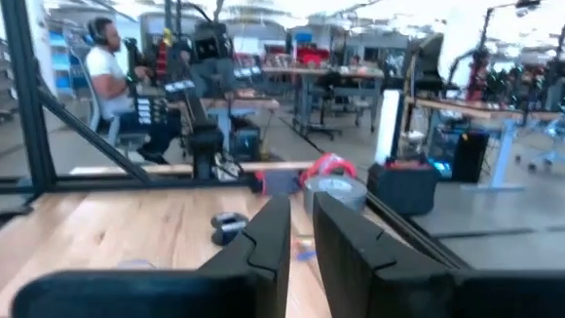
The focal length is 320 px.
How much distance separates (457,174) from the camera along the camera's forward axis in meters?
3.374

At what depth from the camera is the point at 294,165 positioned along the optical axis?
0.970m

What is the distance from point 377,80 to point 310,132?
1368 millimetres

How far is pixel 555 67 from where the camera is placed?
3.268 metres

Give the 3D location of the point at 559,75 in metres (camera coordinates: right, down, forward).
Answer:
(2.870, -0.864, 3.314)

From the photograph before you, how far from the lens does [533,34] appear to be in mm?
3556

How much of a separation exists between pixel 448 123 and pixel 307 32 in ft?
8.557

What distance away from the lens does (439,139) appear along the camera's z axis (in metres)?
3.447

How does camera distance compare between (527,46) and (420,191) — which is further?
(527,46)

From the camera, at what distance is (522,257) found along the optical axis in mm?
2111

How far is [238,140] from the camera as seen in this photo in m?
2.930

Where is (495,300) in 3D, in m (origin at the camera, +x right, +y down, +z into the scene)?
(0.024, 0.016, 0.036)

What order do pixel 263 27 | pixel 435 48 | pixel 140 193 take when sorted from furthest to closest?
pixel 263 27, pixel 435 48, pixel 140 193

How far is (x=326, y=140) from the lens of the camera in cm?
475.3

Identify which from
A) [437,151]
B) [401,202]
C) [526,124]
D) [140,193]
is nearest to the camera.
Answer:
[140,193]

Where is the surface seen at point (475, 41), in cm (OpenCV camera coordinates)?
(238.2, -145.0, 390.0)

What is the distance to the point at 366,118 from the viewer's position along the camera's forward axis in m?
5.615

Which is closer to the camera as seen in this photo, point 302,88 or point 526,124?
point 526,124

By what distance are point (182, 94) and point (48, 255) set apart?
34.4cm

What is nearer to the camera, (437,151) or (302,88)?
(437,151)

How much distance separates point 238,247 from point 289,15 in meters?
5.501

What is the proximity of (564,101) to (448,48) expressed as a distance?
1.380 meters

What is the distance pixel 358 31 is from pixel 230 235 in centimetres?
513.9
